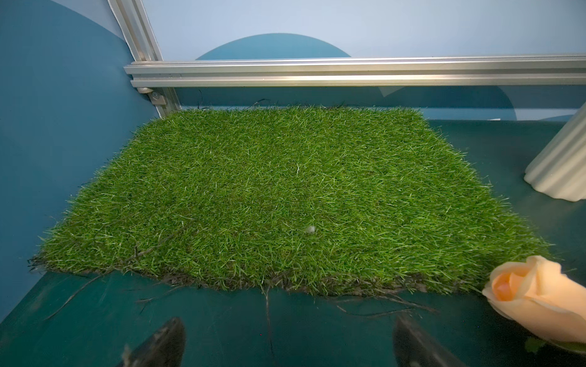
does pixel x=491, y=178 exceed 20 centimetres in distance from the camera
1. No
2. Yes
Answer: 2. Yes
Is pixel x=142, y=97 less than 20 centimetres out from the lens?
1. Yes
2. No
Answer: 2. No
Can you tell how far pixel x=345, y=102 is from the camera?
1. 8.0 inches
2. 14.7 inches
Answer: 2. 14.7 inches
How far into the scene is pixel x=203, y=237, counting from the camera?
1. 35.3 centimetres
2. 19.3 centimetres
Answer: 2. 19.3 centimetres
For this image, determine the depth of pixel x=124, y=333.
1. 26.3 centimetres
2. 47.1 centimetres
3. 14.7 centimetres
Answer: 3. 14.7 centimetres
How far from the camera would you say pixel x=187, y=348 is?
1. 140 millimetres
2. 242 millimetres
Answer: 1. 140 millimetres
